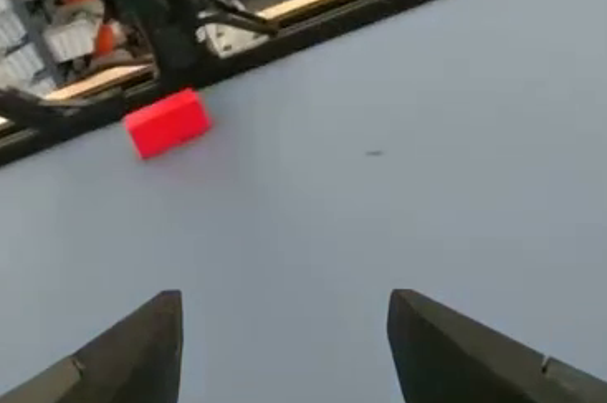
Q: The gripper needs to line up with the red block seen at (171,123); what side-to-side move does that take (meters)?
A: It's 0.059 m left.
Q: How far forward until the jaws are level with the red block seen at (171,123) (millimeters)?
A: Close to 311 mm.
